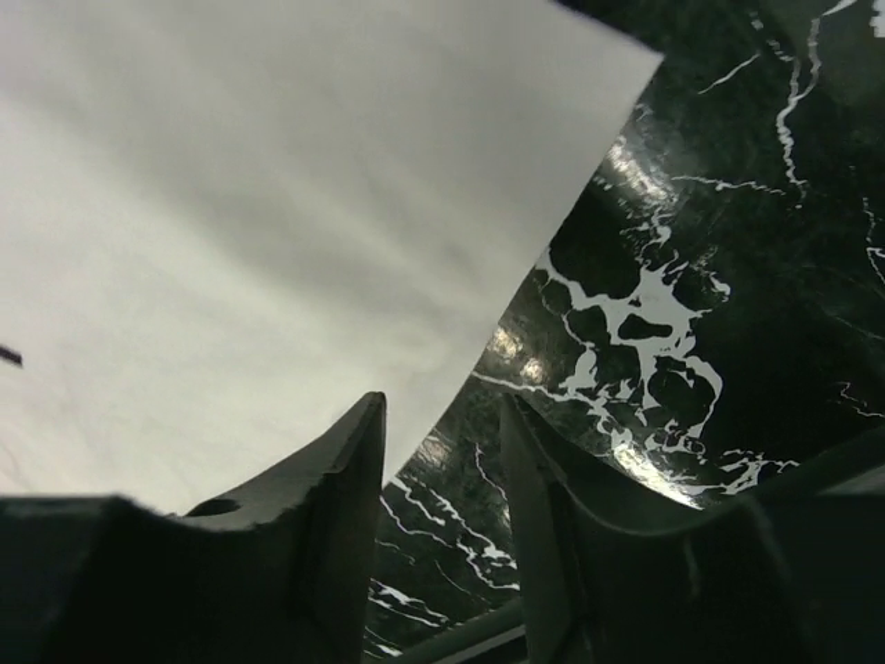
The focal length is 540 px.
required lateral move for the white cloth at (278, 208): left
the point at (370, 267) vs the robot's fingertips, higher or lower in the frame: higher
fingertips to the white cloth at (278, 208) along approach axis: 6.5 cm
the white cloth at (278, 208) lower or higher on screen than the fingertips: higher
